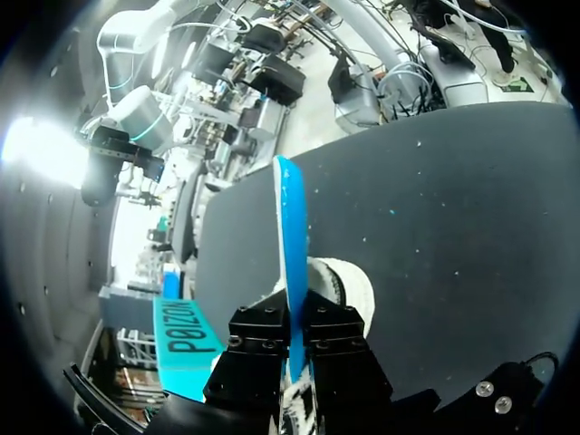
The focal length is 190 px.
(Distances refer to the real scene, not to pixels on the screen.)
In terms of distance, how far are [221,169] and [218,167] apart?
0.306 feet

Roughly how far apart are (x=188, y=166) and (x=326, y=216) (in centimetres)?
418.1

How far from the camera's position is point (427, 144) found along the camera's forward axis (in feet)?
0.41

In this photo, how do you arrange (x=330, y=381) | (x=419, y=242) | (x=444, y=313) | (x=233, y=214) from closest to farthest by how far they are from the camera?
(x=330, y=381) → (x=444, y=313) → (x=419, y=242) → (x=233, y=214)

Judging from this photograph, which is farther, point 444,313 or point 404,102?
point 404,102

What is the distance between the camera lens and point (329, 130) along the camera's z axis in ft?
4.29

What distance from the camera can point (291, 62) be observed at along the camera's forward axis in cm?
228.6

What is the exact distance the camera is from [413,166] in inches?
5.35

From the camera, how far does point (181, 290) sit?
1.12 metres

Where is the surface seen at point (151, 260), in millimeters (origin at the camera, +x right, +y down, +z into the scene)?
(-3413, 897, 3572)

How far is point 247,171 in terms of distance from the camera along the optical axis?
2.12m

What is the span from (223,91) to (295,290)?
2.48 m

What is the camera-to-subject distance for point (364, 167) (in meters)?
0.18

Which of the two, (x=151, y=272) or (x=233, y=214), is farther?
(x=151, y=272)

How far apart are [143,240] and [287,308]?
189.24 inches

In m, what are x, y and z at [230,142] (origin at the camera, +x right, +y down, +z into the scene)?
(-0.789, -0.981, 2.112)

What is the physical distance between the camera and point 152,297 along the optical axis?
1.19 metres

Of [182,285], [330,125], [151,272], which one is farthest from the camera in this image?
[151,272]

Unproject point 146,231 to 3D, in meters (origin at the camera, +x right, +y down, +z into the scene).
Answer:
(-3.352, 0.195, 3.368)

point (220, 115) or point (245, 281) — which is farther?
point (220, 115)

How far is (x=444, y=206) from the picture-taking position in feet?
0.36

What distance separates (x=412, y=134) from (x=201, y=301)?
62.8cm

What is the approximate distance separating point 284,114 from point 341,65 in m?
1.25
